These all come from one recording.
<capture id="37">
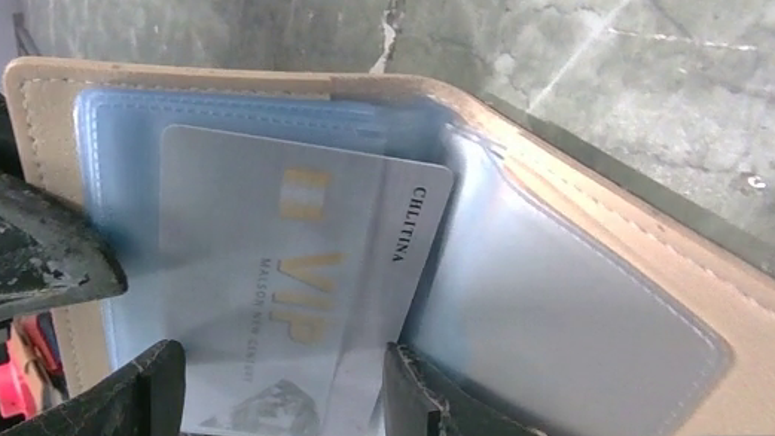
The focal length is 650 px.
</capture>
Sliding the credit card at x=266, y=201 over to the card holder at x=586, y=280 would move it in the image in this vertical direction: down.
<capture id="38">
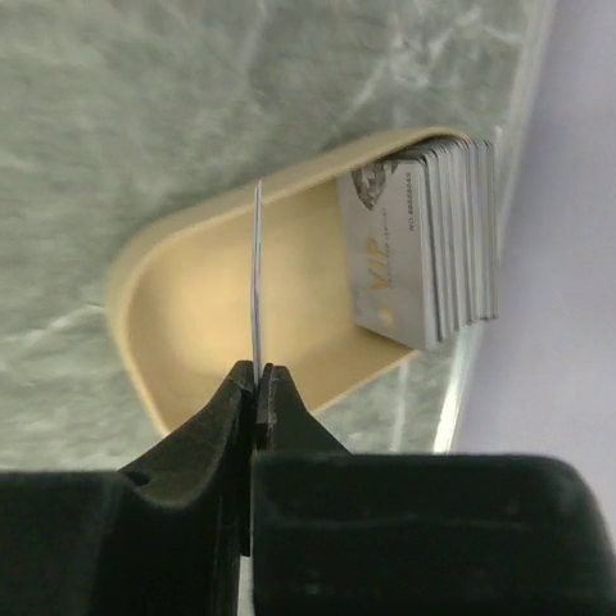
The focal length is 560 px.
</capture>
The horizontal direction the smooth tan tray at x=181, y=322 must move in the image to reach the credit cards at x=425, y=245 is right.
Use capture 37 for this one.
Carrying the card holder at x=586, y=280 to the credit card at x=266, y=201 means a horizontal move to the left in the frame.
